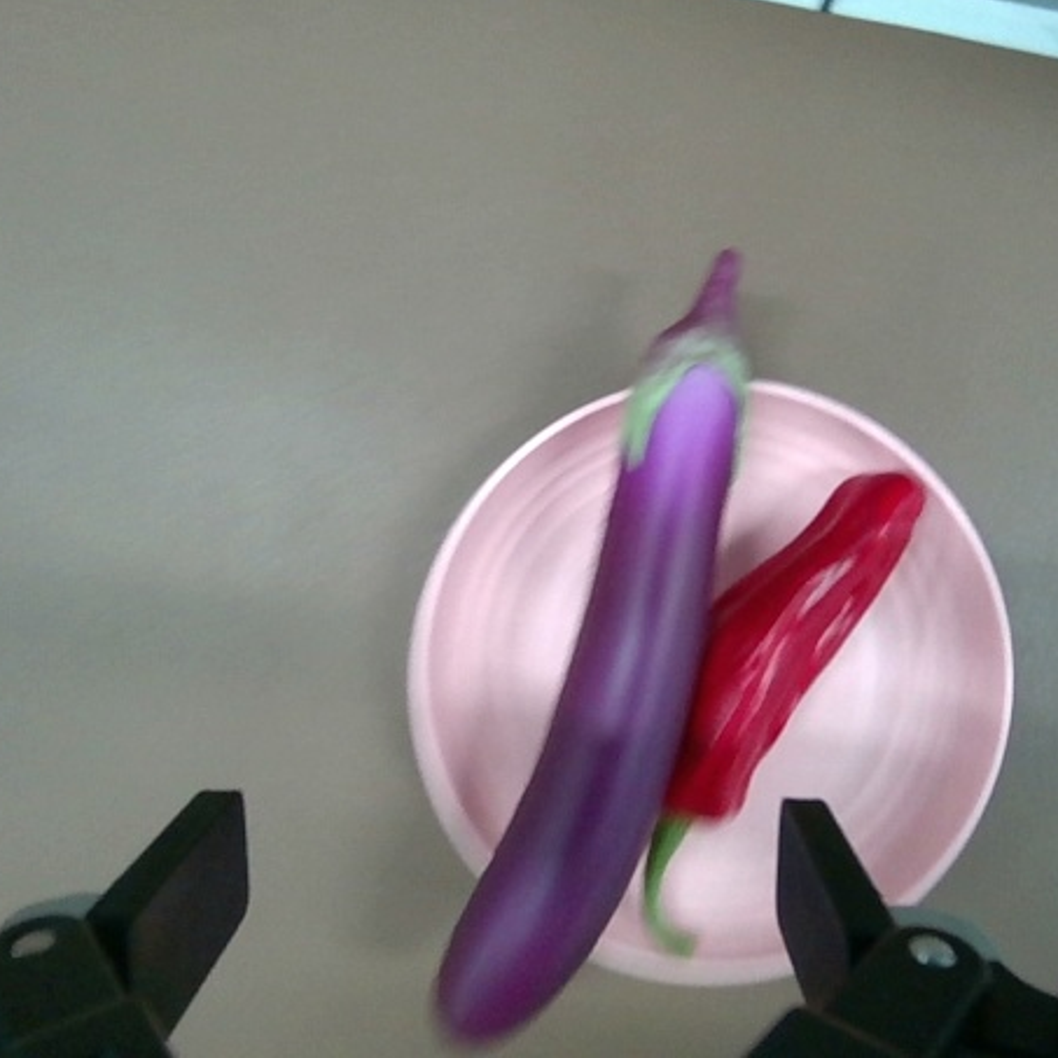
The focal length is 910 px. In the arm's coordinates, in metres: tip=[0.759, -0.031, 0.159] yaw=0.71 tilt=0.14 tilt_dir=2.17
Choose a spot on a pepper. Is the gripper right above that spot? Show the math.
Pepper: at (783, 620)
Going straight down, the gripper lands at: (536, 707)
Error right in the picture ≈ 0.080 m
Error up in the picture ≈ 0.032 m
Picture right, in the arm's axes = (cos(yaw), sin(yaw)) = (cos(0.71), sin(0.71)) = (0.758, 0.652)
Picture up, in the arm's axes = (-sin(yaw), cos(yaw)) = (-0.652, 0.758)
Move = error right × picture right + error up × picture up = 0.080 × (0.758, 0.652) + 0.032 × (-0.652, 0.758) = (0.040, 0.076) m
Target = tip + move = (0.759, -0.031) + (0.040, 0.076) = (0.799, 0.045) m
Distance to move = √(0.040² + 0.076²) = 0.086 m
Lined up (within 0.02 m)? 0.086 ≥ 0.02, so no
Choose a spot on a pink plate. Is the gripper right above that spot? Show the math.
Pink plate: at (898, 736)
Going straight down, the gripper lands at: (536, 707)
Error right in the picture ≈ 0.126 m
Error up in the picture ≈ -0.012 m
Picture right, in the arm's axes = (cos(yaw), sin(yaw)) = (cos(0.71), sin(0.71)) = (0.758, 0.652)
Picture up, in the arm's axes = (-sin(yaw), cos(yaw)) = (-0.652, 0.758)
Move = error right × picture right + error up × picture up = 0.126 × (0.758, 0.652) + (-0.012) × (-0.652, 0.758) = (0.103, 0.073) m
Target = tip + move = (0.759, -0.031) + (0.103, 0.073) = (0.862, 0.042) m
Distance to move = √(0.103² + 0.073²) = 0.126 m
Lined up (within 0.02 m)? 0.126 ≥ 0.02, so no
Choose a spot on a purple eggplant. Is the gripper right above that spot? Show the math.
Purple eggplant: at (554, 881)
Going straight down, the gripper lands at: (536, 707)
Error right in the picture ≈ 0.005 m
Error up in the picture ≈ -0.041 m
Picture right, in the arm's axes = (cos(yaw), sin(yaw)) = (cos(0.71), sin(0.71)) = (0.758, 0.652)
Picture up, in the arm's axes = (-sin(yaw), cos(yaw)) = (-0.652, 0.758)
Move = error right × picture right + error up × picture up = 0.005 × (0.758, 0.652) + (-0.041) × (-0.652, 0.758) = (0.031, -0.028) m
Target = tip + move = (0.759, -0.031) + (0.031, -0.028) = (0.790, -0.059) m
Distance to move = √(0.031² + (-0.028)²) = 0.042 m
Lined up (within 0.02 m)? 0.042 ≥ 0.02, so no
